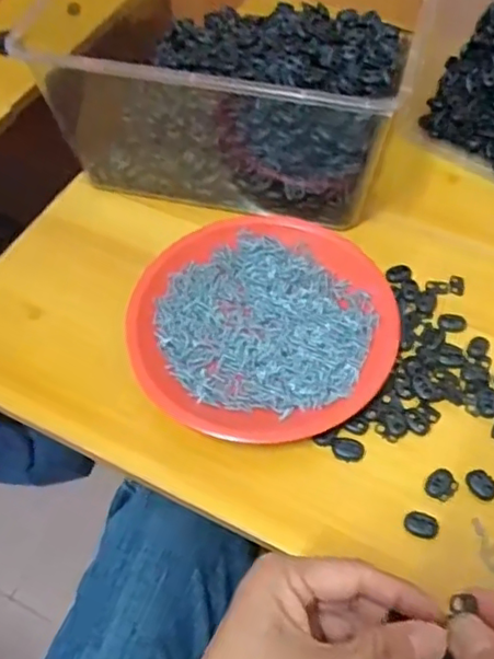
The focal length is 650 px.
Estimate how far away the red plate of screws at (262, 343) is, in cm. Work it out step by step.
Edge pixels: (124, 330), (401, 330)
Real span ~ 20.9 cm
Span in the image = 401 - 124 = 277 px
Distance from the camera = focal length * real span / span in the image = 650 * 20.9 / 277 = 49.0 cm
